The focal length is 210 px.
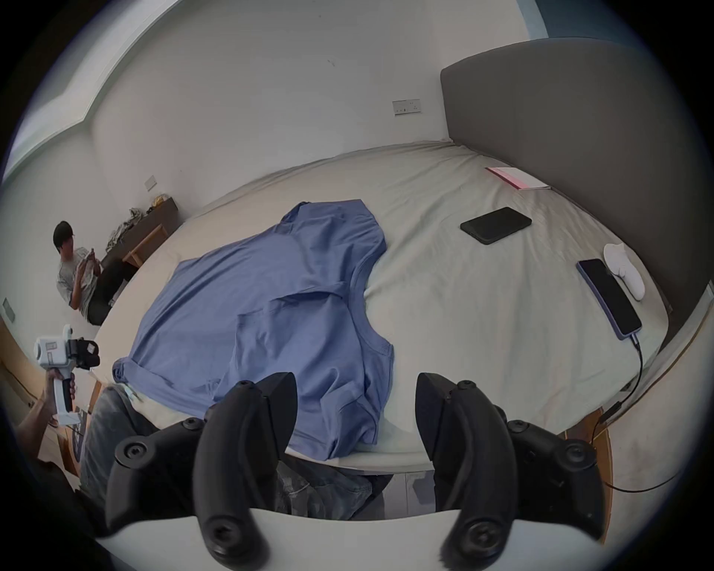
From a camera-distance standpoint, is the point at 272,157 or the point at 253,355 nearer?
the point at 253,355

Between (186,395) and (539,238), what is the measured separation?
2.284 ft

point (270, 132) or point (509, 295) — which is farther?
point (270, 132)

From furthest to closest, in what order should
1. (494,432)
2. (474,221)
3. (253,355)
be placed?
(474,221) → (253,355) → (494,432)

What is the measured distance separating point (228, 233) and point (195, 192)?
1226mm

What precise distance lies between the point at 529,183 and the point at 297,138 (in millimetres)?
1305

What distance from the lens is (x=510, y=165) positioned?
0.600m

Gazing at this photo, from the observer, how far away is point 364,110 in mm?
1013

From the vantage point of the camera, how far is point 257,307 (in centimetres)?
33.2

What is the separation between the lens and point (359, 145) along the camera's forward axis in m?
1.177

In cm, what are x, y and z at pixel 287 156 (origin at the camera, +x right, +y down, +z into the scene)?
(-47.0, -87.7, 120.7)

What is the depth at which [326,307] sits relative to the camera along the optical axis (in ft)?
0.931

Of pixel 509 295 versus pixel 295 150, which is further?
pixel 295 150

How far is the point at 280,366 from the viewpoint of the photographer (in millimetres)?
244

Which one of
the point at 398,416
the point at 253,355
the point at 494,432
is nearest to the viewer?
the point at 494,432

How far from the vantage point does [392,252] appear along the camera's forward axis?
1.170 feet

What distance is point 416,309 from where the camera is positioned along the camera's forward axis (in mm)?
265

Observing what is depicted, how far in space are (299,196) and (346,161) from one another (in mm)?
465

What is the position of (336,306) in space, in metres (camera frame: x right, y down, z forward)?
(-0.028, 0.028, 0.284)

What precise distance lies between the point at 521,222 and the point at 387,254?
30.1 cm

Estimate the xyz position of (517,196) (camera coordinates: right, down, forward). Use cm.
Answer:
(43.0, -24.1, 42.5)

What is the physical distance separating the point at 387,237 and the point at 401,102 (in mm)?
1202

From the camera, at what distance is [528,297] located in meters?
0.229
